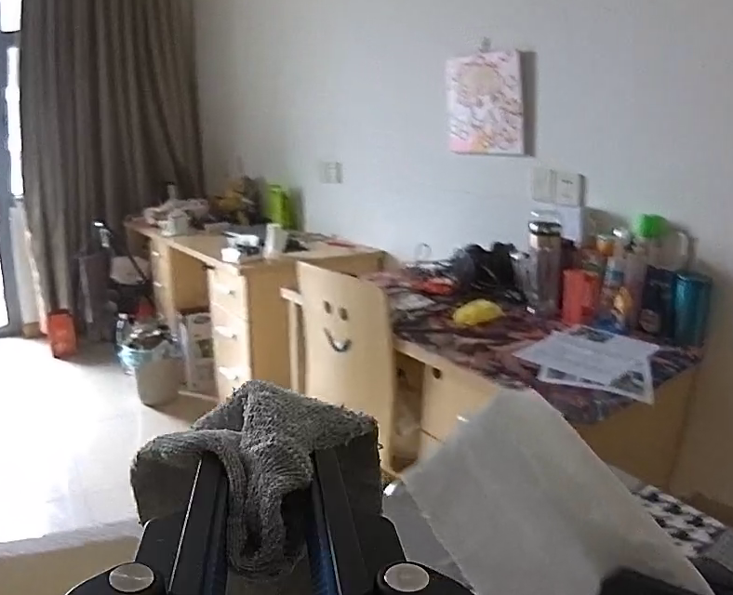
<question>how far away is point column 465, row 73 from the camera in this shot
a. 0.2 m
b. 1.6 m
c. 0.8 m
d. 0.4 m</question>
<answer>b. 1.6 m</answer>
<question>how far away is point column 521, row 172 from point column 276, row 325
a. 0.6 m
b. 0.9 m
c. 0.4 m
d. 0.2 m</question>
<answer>b. 0.9 m</answer>
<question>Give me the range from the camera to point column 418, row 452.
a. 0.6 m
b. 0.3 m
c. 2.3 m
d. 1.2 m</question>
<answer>d. 1.2 m</answer>
